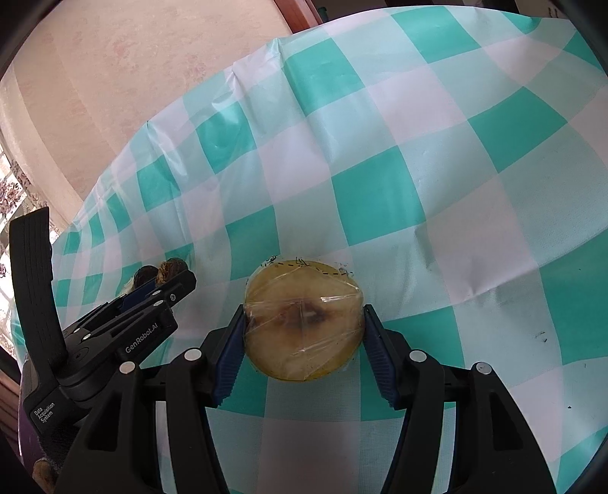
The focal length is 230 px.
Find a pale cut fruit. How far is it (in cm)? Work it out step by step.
Position in the image: (303, 307)
Edges: (247, 320), (362, 320)
Size in the image = 362 - 247 = 115 px
Physical size ~ 5.5 cm
Distance = focal length * physical size / size in the image = 230 * 5.5 / 115 = 11.0 cm
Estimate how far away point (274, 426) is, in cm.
10.7
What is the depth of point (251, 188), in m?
0.21
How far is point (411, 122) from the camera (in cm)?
13.4
